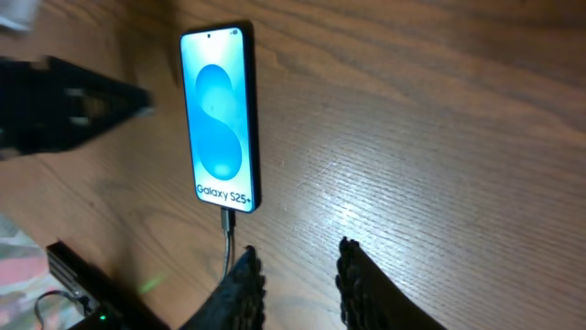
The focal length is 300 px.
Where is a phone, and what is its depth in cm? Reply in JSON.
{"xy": [218, 45], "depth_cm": 23.7}
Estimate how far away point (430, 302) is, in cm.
21.2
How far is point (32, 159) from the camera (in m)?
0.503
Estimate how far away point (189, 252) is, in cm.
34.1
